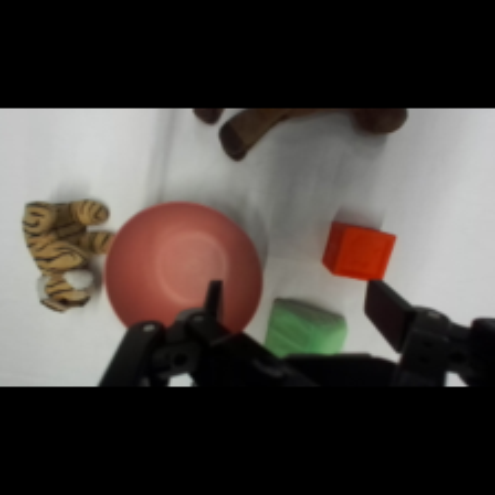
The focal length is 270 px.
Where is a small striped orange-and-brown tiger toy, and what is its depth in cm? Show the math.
Pixel: (58, 237)
Edge pixels: (61, 203), (85, 302)
Apparent size = sqrt((85 - 61)**2 + (302 - 203)**2) = 102 px
True size ~ 12.2 cm
Distance from the camera = focal length * true size / apparent size = 270 * 12.2 / 102 = 32.3 cm
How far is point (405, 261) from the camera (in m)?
0.348
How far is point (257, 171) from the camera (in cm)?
33.0
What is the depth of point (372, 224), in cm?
34.0
